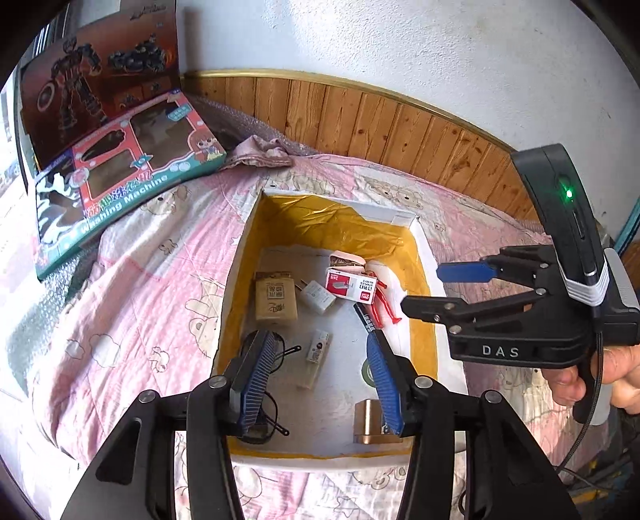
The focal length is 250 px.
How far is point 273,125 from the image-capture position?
584mm

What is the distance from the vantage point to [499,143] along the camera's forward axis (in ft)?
1.573

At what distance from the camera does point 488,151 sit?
50.9cm

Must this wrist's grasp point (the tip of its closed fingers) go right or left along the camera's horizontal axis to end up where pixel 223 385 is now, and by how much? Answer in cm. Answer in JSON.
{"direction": "left", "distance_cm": 3.4}

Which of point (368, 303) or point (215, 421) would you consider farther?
point (368, 303)

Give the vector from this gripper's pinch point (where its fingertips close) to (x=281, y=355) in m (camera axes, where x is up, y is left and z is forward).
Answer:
(-0.071, 0.048, 0.165)

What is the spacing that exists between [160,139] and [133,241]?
0.248 meters

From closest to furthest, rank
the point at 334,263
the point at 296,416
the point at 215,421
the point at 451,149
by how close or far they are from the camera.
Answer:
1. the point at 215,421
2. the point at 296,416
3. the point at 334,263
4. the point at 451,149

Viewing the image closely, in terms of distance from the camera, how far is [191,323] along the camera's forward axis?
0.302m

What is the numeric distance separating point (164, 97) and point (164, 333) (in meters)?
0.567

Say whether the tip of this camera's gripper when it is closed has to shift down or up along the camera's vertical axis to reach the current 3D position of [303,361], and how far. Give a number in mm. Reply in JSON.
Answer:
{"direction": "down", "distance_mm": 79}

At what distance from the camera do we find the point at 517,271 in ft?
0.479

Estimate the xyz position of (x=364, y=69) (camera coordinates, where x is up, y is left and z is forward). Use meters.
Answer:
(0.485, -0.107, 0.436)

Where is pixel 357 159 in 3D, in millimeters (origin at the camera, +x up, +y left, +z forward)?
(309, -103, 626)

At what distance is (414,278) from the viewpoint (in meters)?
0.322

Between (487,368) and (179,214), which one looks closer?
(487,368)

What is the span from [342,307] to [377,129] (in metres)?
0.480

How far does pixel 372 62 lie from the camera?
0.418 metres

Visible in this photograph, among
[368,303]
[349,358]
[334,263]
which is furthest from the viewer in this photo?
[334,263]

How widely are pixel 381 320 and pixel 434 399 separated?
29.4 centimetres

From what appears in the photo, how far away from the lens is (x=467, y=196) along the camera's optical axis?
63.5cm

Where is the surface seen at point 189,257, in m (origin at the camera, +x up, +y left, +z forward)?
(0.022, 0.217, 0.368)

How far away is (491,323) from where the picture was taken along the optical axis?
0.105 m

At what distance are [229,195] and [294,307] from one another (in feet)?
1.005

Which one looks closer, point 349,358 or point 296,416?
point 296,416

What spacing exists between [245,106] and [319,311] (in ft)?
1.915

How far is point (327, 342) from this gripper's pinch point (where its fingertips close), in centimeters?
20.0
